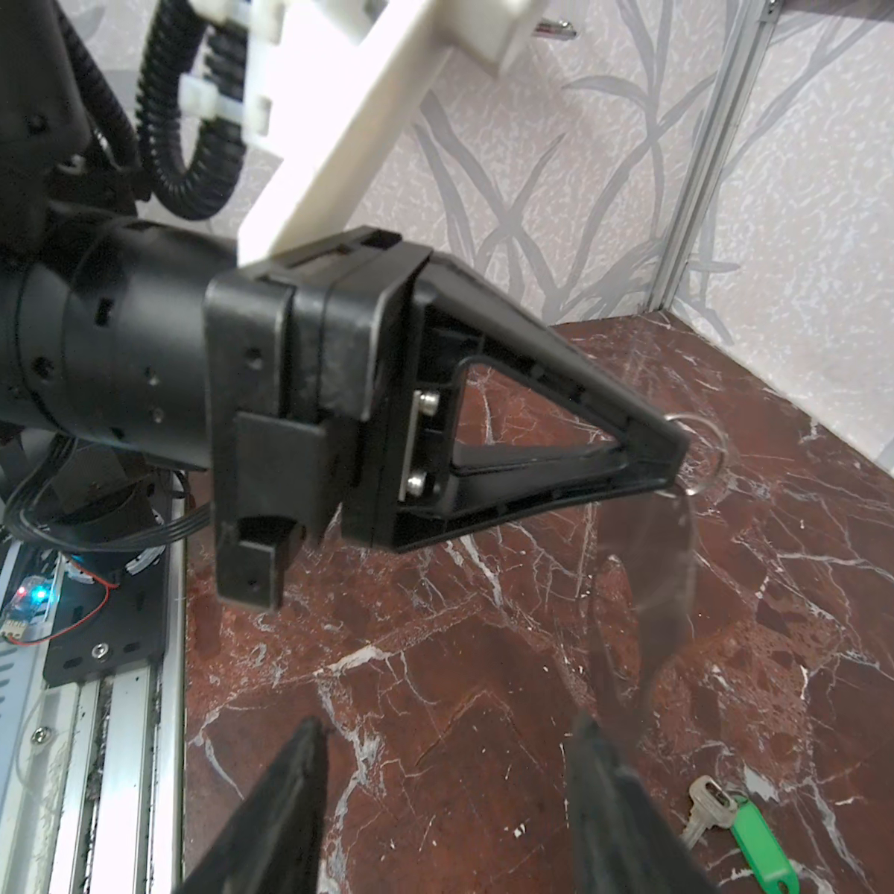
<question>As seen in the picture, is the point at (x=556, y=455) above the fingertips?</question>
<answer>Yes.</answer>
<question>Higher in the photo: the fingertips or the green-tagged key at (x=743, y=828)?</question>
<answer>The fingertips.</answer>
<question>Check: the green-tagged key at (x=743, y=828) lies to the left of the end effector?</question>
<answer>no</answer>
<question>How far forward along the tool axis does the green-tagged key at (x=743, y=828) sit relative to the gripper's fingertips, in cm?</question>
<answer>10.9 centimeters forward.</answer>
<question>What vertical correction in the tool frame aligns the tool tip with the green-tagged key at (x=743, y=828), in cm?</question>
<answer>23.4 centimeters down.</answer>
